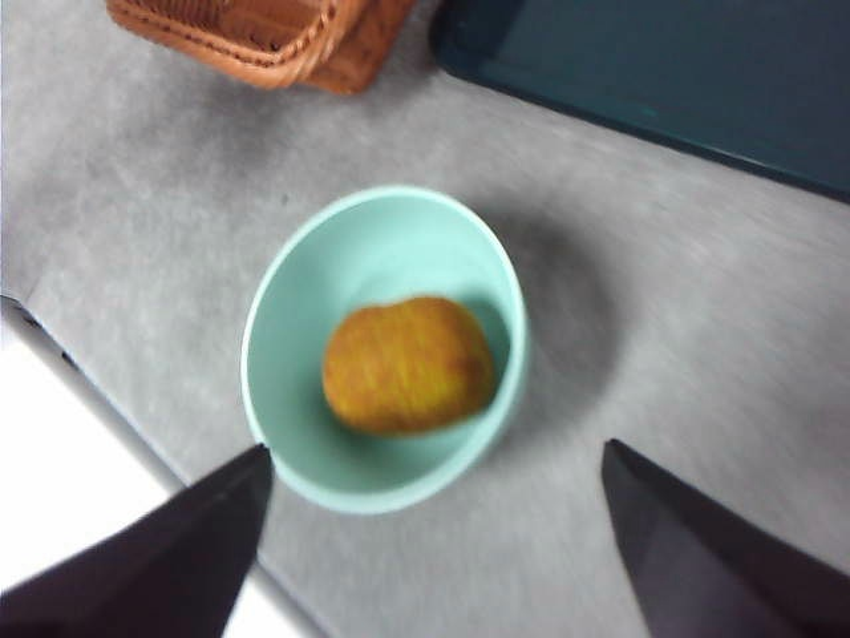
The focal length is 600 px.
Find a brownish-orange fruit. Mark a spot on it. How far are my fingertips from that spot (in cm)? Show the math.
Where the fingertips would meet: pixel (440, 461), depth ≈ 12.3 cm
Brownish-orange fruit: pixel (408, 364), depth ≈ 22.5 cm
Forward = object depth - fingertip depth = 22.5 - 12.3 = 10.2 cm
Right of the fingertips ≈ -1.1 cm
Down from the fingertips ≈ -1.2 cm
Total distance = √(forward² + right² + down²) = √(10.2² + (-1.1)² + (-1.2)²) = 10.3 cm
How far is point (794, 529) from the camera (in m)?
0.200
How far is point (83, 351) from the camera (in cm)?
37.3
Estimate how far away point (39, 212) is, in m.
0.429
